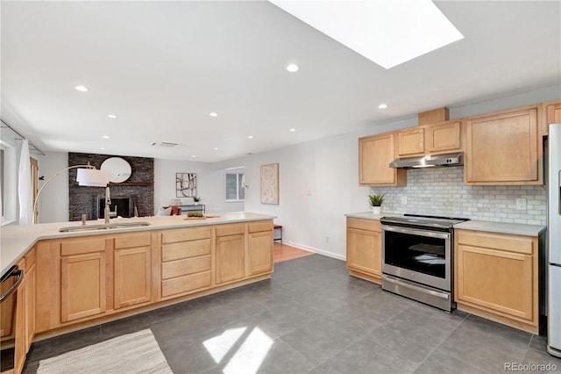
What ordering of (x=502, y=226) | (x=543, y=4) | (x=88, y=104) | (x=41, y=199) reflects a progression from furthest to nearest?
(x=41, y=199) > (x=88, y=104) > (x=502, y=226) > (x=543, y=4)

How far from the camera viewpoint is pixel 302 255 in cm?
512

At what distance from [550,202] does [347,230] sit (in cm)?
227

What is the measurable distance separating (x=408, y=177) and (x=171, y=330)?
3.62 meters

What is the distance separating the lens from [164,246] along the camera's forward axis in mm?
2854

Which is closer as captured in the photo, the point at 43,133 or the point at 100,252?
the point at 100,252

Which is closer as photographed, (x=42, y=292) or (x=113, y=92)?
(x=42, y=292)

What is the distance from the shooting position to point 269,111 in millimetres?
3508

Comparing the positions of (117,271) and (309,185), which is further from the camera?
(309,185)

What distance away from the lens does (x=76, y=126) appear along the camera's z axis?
4215mm

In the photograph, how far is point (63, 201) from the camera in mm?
7098

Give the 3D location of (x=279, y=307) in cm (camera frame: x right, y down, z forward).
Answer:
(-1, 135, 287)

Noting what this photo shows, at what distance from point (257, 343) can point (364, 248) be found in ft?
6.93

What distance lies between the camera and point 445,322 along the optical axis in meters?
2.57

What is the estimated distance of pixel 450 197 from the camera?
340 cm

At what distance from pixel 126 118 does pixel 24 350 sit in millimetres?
2923

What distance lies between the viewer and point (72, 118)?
3707mm

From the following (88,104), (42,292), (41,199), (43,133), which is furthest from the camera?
(41,199)

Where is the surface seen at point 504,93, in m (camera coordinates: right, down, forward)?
(2.49, -1.04, 2.86)

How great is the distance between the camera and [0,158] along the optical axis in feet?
14.8

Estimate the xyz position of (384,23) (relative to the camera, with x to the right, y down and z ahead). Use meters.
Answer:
(0.80, -1.27, 1.99)

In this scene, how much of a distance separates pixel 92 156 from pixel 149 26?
7.31m

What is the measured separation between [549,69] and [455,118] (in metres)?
1.05
